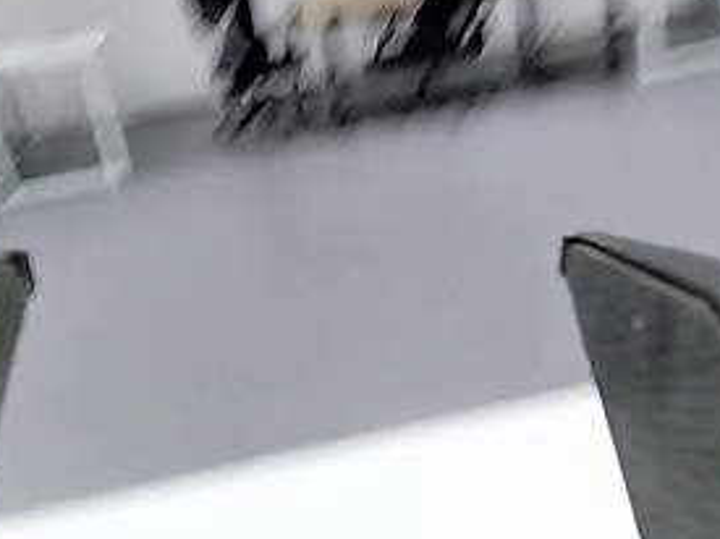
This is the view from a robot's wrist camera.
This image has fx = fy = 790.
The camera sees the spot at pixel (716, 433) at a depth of 7.5cm.
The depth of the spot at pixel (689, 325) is 7.8cm.
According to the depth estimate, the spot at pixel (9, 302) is 8.8cm from the camera.
